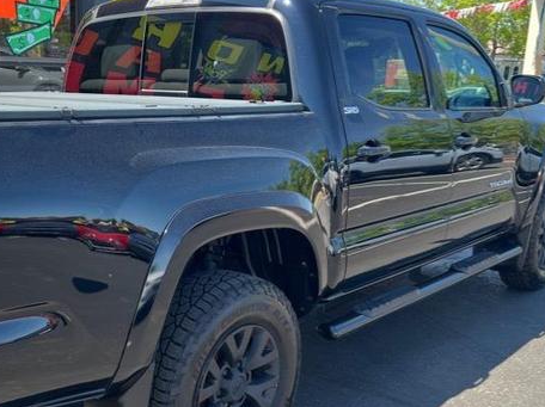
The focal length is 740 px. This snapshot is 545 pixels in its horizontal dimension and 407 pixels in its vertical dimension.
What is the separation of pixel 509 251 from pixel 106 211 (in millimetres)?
3709

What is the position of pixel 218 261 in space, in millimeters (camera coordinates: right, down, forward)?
(-232, 249, 3136)

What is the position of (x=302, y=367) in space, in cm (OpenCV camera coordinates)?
(17, 92, 416)

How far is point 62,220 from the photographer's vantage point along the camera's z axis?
7.03ft

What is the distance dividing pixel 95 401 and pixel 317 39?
190 cm

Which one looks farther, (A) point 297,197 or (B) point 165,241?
(A) point 297,197

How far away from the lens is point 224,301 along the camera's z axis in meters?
2.72

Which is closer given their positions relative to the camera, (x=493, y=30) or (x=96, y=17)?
(x=96, y=17)

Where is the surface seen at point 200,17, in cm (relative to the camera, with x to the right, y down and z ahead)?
(-36, -93, 374)

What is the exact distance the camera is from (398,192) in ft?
12.5

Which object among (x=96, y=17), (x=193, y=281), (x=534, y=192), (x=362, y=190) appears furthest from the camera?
(x=534, y=192)

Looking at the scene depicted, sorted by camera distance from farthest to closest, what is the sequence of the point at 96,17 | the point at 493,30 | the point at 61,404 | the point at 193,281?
the point at 493,30, the point at 96,17, the point at 193,281, the point at 61,404

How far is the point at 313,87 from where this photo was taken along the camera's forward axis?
335cm

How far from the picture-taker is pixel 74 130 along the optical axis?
222 centimetres

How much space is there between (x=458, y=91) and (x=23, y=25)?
5.74 meters

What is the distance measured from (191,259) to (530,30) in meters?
18.9

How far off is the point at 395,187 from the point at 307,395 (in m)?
1.15

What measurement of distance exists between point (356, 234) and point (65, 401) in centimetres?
171

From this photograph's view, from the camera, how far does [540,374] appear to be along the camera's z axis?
4266 mm

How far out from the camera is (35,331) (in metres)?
2.12

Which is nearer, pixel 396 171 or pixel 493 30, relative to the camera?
pixel 396 171

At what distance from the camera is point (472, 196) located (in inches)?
181

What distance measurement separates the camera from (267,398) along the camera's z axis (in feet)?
9.90
